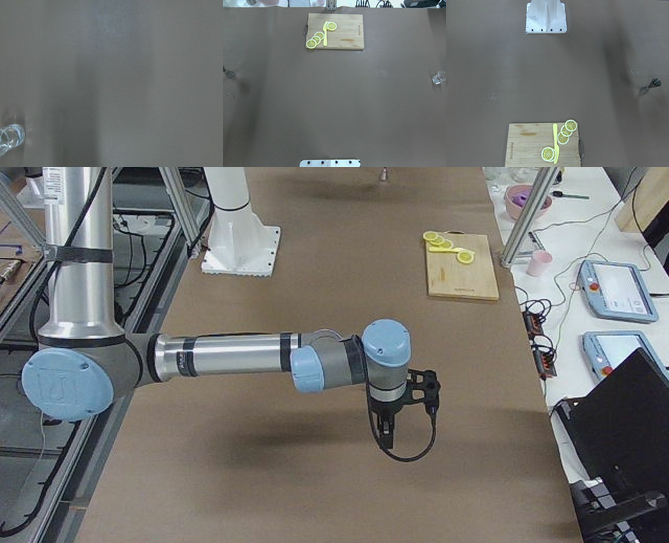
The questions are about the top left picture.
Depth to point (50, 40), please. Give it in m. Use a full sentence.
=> The depth of point (50, 40) is 0.36 meters.
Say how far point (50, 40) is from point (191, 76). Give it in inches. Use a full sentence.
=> As the crow flies, point (50, 40) to point (191, 76) is 13 inches.
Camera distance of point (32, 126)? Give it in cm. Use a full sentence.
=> Seen from the camera, point (32, 126) lies at a depth of 34 centimeters.
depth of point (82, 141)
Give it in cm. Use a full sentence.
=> Point (82, 141) has a depth from the camera of 34 centimeters.
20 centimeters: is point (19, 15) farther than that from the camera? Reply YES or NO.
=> YES.
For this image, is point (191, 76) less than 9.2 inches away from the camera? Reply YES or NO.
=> NO.
